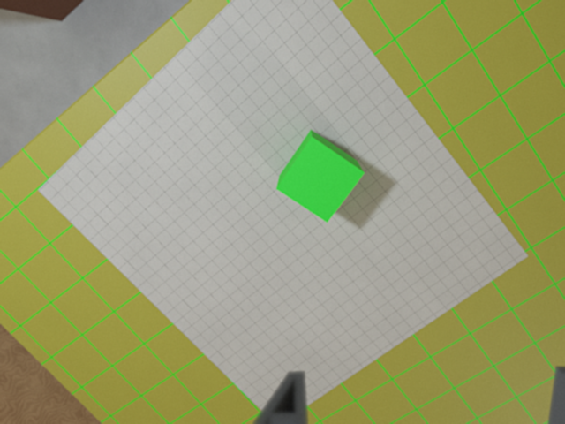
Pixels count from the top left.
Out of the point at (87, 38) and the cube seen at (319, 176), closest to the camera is the cube seen at (319, 176).
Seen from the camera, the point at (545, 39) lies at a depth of thirty-six centimetres.
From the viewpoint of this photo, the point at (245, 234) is forty-one centimetres away.
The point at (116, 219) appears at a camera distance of forty-one centimetres.
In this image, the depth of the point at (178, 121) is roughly thirty-nine centimetres.
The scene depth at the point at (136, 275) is forty-three centimetres.
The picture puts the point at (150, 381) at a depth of forty-six centimetres.
